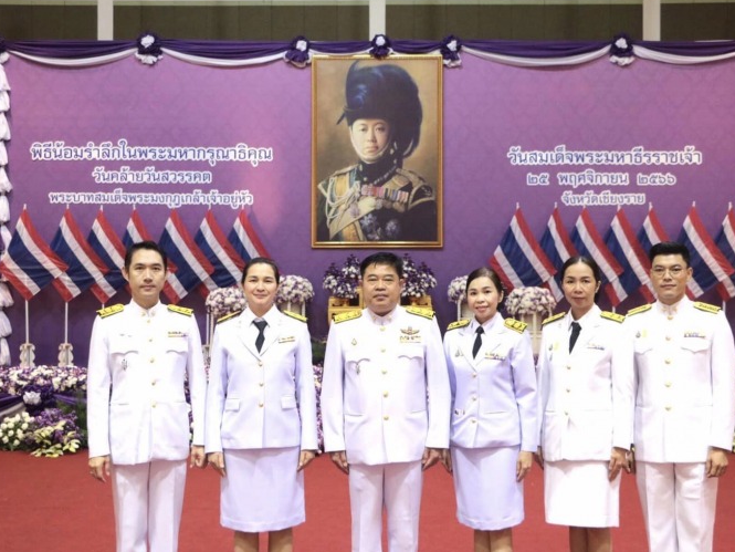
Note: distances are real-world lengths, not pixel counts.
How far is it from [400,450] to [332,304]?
219 inches

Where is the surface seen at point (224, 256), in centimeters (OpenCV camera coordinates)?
(-156, -22, 905)

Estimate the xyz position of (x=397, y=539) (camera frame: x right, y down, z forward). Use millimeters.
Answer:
(117, 1031, 3229)

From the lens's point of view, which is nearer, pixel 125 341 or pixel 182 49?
pixel 125 341

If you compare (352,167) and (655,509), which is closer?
(655,509)

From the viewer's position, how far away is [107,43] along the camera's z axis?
30.0ft

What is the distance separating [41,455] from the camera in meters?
6.90

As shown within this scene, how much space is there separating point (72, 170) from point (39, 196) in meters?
0.46

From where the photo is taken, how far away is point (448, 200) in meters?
9.20

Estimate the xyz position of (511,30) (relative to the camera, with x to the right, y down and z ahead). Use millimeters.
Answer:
(1738, -2968, 9965)

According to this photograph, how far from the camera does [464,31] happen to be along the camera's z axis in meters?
9.91

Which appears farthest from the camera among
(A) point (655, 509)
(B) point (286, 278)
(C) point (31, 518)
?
(B) point (286, 278)

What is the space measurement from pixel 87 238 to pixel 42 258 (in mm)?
515

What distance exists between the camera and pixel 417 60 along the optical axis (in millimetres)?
9126

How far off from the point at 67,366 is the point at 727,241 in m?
6.95

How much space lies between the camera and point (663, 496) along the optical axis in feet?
10.6

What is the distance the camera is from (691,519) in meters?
3.15

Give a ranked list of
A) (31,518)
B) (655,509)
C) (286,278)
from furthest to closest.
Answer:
1. (286,278)
2. (31,518)
3. (655,509)

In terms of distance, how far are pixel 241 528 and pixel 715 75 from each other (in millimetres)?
7939

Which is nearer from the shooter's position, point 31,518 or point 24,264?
point 31,518

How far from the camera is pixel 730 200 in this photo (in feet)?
29.6

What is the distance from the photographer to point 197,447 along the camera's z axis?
3.29 m

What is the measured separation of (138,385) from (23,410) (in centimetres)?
476
